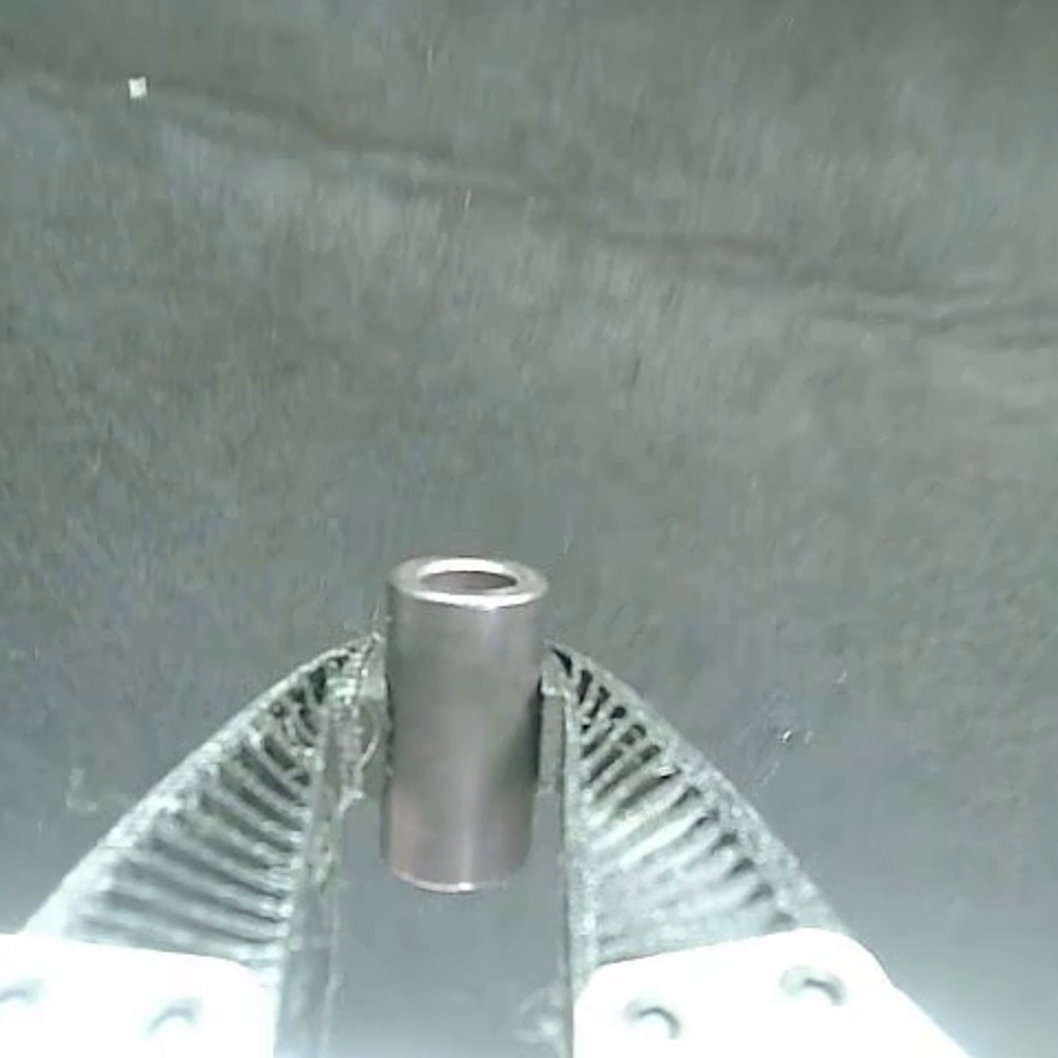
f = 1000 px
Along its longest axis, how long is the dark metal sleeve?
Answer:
My estimate is 4.0 cm.
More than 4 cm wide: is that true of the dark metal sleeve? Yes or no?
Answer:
No.
